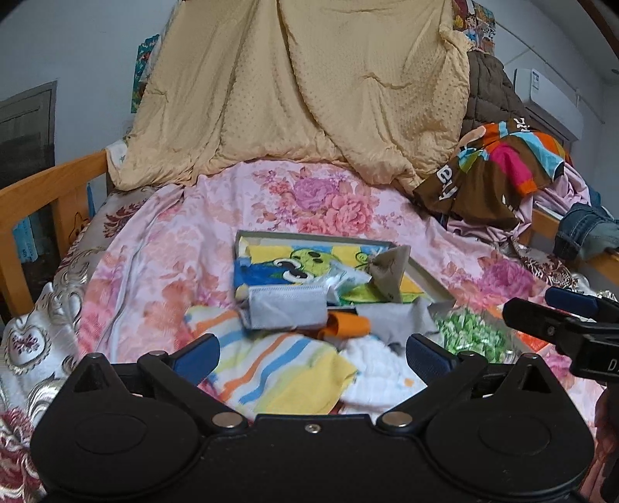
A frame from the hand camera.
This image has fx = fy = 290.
[request] Which is nearer to us in this shot, the spot at 545,327 or the spot at 326,381?
[reply] the spot at 545,327
[request] Which is nearer to us in this shot, the striped towel seen at 271,368 or the spot at 143,263?
[reply] the striped towel seen at 271,368
[request] Which is nearer to us in this shot, the tray seen at 430,283 or the spot at 209,142?
[reply] the tray seen at 430,283
[request] Which is nearer to us in this shot, the spot at 128,277 or the spot at 198,272?
[reply] the spot at 128,277
[request] What's the camera's distance to the spot at 433,269?
[reply] ~61.7cm
